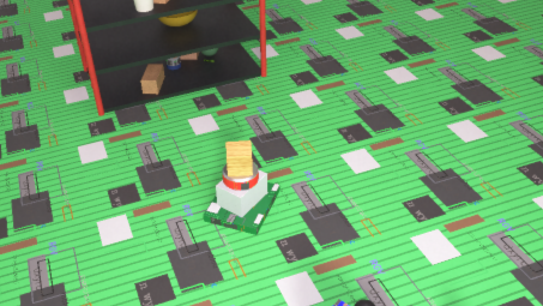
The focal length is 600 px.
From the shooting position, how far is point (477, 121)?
1729 millimetres

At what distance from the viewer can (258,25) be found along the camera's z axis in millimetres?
2238

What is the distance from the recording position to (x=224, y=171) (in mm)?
1380

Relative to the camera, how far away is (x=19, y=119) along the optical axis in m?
1.773

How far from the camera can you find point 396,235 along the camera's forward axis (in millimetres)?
1383

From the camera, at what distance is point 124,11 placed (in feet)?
5.566

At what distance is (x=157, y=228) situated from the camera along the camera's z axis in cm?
140.2

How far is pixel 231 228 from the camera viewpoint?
4.592 feet
